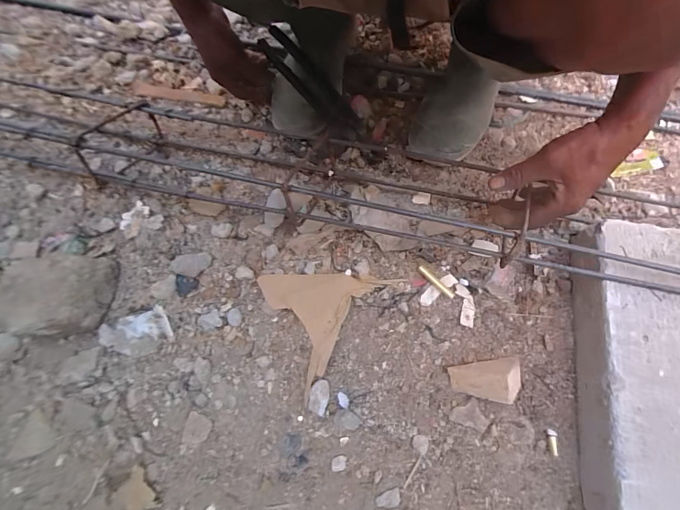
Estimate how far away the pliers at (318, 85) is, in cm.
50.9
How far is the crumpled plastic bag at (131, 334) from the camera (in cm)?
41.8
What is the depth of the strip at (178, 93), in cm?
56.9
